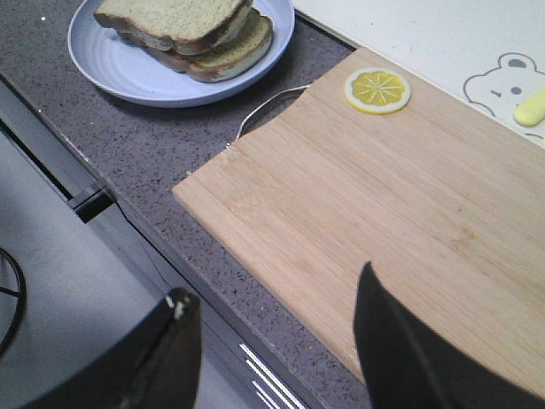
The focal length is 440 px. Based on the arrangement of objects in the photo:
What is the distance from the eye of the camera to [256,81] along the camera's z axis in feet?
1.33

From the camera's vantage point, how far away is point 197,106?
1.368ft

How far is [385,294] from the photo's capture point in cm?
10.3

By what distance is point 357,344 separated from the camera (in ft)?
0.37

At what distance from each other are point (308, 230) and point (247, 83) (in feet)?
0.52

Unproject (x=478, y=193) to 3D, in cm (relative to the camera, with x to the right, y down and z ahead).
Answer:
(15.7, -0.9, 33.8)

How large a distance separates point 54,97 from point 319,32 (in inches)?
10.98

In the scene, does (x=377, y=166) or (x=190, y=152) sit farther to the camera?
(x=190, y=152)

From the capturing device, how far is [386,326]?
0.09m

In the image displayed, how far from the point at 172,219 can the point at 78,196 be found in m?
0.12

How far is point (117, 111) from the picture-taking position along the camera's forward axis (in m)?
0.41

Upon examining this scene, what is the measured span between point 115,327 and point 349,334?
0.94 m

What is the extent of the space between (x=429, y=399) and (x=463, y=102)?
1.217 feet

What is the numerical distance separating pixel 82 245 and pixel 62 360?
0.30m

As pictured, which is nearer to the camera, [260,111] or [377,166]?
[377,166]

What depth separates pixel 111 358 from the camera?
0.261 ft

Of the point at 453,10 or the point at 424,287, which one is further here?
the point at 453,10

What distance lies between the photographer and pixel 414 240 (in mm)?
317

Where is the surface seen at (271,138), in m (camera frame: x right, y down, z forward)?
(-0.001, -0.056, 0.370)

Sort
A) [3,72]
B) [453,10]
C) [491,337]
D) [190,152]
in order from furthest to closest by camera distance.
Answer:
[453,10] > [3,72] > [190,152] > [491,337]

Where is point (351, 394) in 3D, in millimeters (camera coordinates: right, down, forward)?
(50, 120, 280)

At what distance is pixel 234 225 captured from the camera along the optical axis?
1.073 ft

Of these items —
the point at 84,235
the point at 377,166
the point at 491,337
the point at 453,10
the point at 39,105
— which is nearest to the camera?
the point at 491,337
